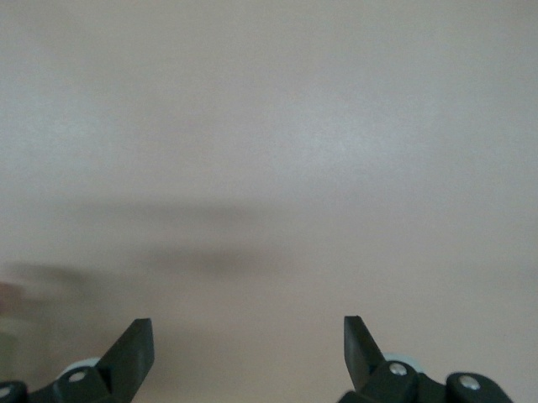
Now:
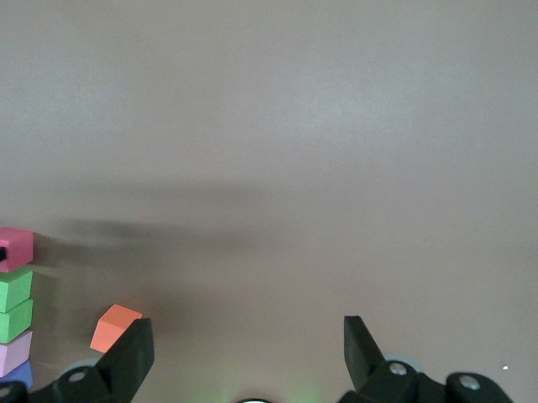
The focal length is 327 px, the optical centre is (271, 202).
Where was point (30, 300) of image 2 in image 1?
out of view
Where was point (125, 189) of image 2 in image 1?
[98, 235]
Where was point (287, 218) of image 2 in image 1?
[282, 269]
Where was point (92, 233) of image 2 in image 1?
[59, 285]
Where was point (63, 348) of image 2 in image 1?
out of view
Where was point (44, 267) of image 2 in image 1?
out of view
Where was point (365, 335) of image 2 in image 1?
on the gripper
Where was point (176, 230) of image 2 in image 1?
[156, 282]
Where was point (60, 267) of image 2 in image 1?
[19, 324]
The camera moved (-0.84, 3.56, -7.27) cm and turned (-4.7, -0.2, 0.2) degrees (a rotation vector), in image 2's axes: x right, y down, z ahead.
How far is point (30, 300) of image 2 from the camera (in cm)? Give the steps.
Same point in image 1: out of view, so can't triangulate
Estimated depth ≈ 65.4 cm
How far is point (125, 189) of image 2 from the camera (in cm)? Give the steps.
Same point in image 1: (98, 235)
Lens distortion: small
Without the rotation = (98, 235) rotated by (4.7, 0.2, -0.2) degrees = (100, 209)
Shift in x = 100 − 125 = -25 px
Pixels from centre = 100 − 271 = -171 px
Depth = (focal length × move right − pixels from centre × move ahead) ÷ shift = (327 × (-0.84) − (-171) × (-7.27)) ÷ (-25) = (-274.68 − 1243.17) ÷ (-25) = -1517.85 ÷ (-25) = 60.7 cm
